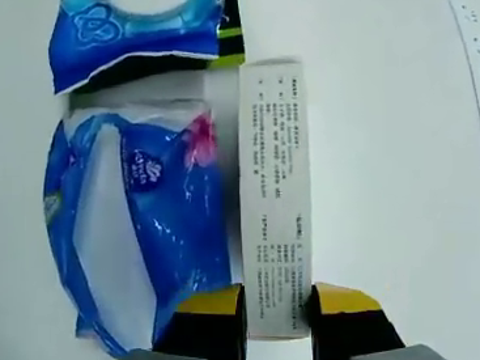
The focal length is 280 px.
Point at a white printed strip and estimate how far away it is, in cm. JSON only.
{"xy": [275, 208], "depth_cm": 10.6}
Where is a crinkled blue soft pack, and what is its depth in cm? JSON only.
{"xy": [134, 182], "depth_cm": 10.4}
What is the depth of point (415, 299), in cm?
18.5
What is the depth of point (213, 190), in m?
0.13
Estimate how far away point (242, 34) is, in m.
0.16
